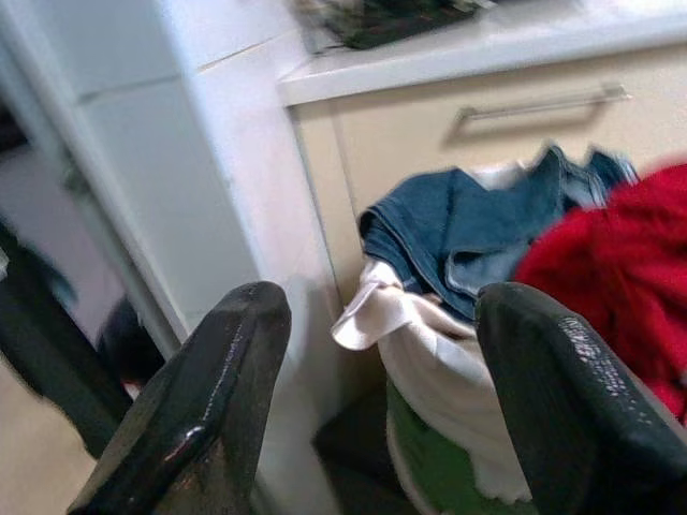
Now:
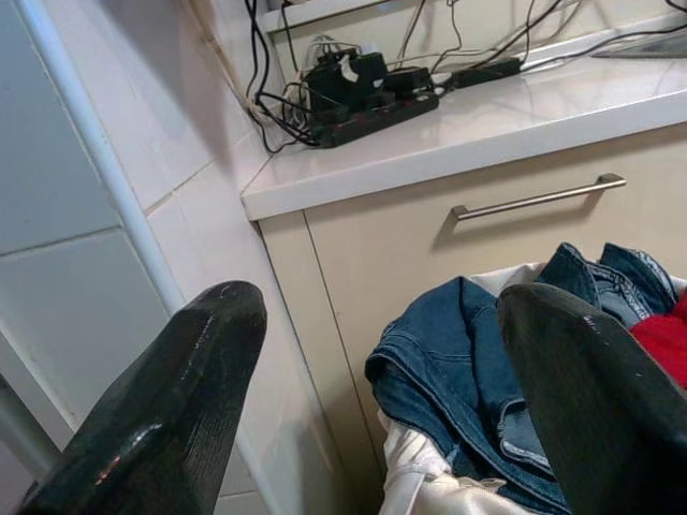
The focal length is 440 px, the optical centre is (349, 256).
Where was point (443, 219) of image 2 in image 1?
[453, 117]
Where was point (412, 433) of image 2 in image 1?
[380, 263]
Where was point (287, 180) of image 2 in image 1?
[320, 71]
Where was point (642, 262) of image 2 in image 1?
[620, 167]
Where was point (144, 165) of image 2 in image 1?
[198, 32]
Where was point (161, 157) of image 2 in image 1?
[212, 29]
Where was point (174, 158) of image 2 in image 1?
[223, 32]
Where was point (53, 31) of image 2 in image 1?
out of view
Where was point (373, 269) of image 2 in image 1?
[389, 161]
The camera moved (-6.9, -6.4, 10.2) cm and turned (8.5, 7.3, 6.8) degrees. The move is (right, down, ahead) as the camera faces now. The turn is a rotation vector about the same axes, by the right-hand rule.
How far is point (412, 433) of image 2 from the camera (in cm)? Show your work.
Same point in image 1: (380, 263)
Lens distortion: small
Corrected for the turn = (380, 263) rotated by (-8.5, -7.3, -6.8) degrees = (328, 328)
Shift in y = 328 − 433 = -105 px
Pixels from centre = 328 − 256 = 72 px
Depth = (focal length × move down − pixels from centre × move ahead) ÷ shift = (440 × (-6.4) − 72 × 10.2) ÷ (-105) = (-2816 − 734.4) ÷ (-105) = -3550.4 ÷ (-105) = 33.8 cm
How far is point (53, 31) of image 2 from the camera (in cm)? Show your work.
Same point in image 1: out of view, so can't triangulate
Estimated depth ≈ 24.2 cm
